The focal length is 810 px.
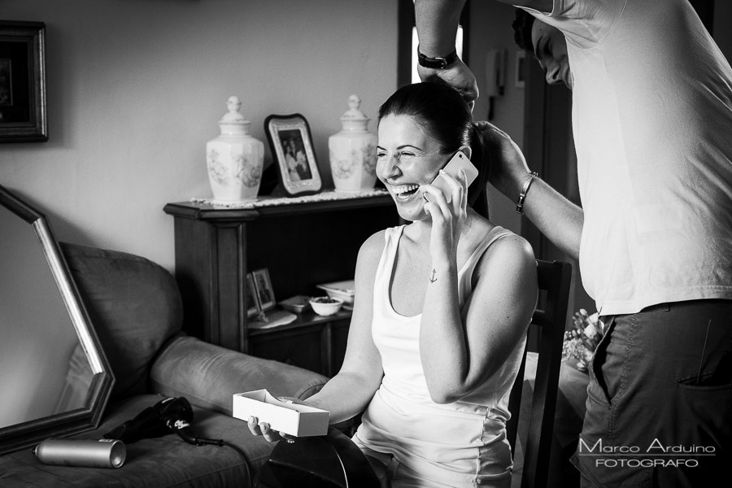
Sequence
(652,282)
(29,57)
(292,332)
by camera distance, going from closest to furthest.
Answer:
(652,282) < (29,57) < (292,332)

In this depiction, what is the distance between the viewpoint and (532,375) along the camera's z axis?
2738mm

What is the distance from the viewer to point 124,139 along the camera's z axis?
3088mm

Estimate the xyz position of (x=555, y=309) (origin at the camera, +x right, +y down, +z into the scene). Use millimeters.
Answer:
(408, 141, 1741)

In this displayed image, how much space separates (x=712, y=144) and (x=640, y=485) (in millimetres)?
571

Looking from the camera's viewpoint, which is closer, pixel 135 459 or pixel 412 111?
pixel 412 111

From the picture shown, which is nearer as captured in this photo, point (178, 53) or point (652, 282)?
point (652, 282)

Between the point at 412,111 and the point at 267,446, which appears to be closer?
the point at 412,111

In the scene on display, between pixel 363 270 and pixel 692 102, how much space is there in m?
0.86

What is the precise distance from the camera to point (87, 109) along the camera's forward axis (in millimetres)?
2977

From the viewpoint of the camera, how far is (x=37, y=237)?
9.13 ft

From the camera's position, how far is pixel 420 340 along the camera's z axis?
1.62 m

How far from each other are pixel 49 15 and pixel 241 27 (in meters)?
0.80

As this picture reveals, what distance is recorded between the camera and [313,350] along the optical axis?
3.38m

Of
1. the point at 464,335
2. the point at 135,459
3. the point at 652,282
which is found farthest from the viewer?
the point at 135,459

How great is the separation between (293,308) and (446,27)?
1989 millimetres

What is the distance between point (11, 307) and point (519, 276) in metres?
1.86

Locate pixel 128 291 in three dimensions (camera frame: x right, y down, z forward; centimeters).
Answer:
(-84, 17, 287)

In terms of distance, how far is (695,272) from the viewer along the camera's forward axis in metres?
1.27

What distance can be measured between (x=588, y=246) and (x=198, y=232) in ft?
6.43

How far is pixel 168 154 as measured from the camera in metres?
3.21

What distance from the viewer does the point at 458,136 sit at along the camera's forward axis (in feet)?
5.99

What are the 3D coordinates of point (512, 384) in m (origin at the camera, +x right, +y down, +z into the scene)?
(0.32, 0.31, 1.77)
